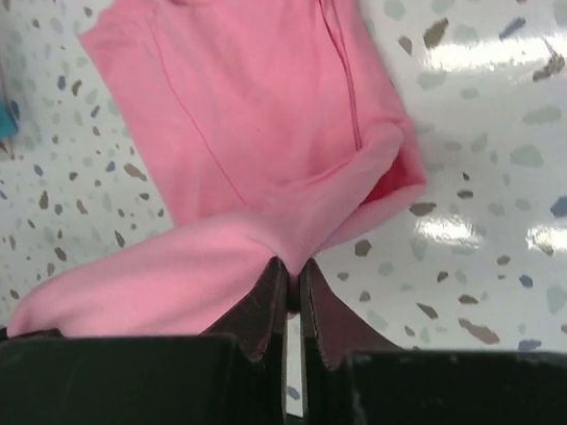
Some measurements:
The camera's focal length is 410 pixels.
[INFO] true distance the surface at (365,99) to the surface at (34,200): 42.4 centimeters
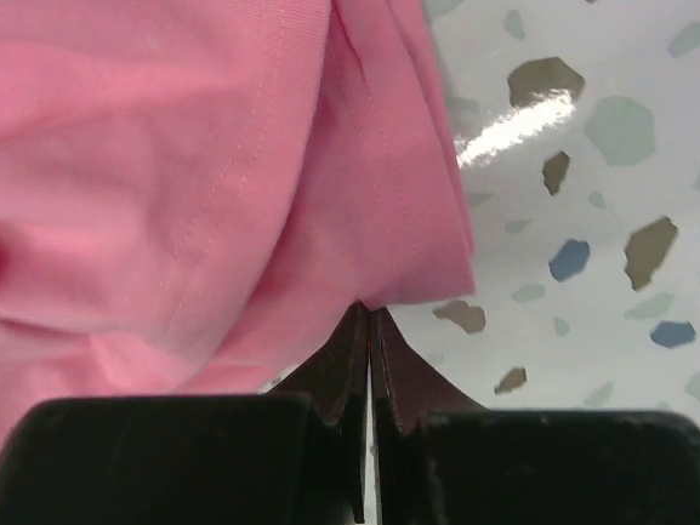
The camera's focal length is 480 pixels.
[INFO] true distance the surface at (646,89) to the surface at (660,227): 4.5 centimeters
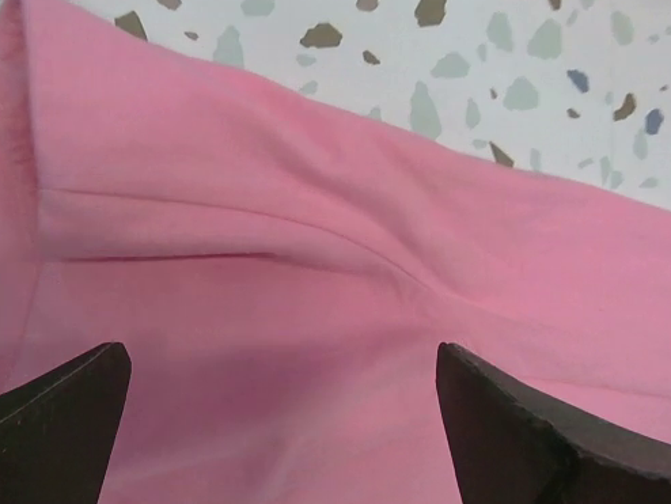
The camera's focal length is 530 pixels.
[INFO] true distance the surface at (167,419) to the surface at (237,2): 16.9 centimeters
